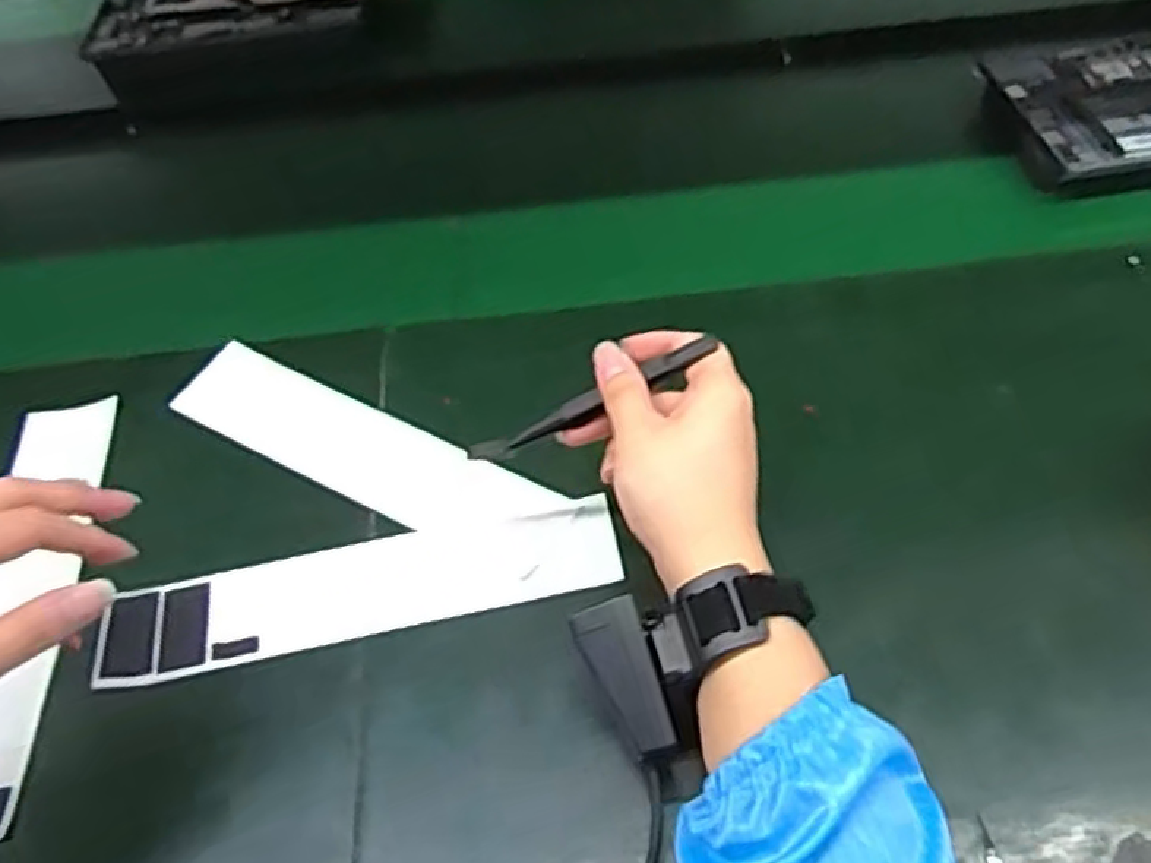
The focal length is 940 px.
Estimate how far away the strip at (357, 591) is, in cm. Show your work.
Edge pixels: (94, 651), (617, 537)
Physical size ≈ 28.3 cm
Apparent size = √((617 - 94)² + (651 - 537)²) = 535 px
Depth = focal length · physical size / apparent size = 940 · 28.3 / 535 = 49.7 cm
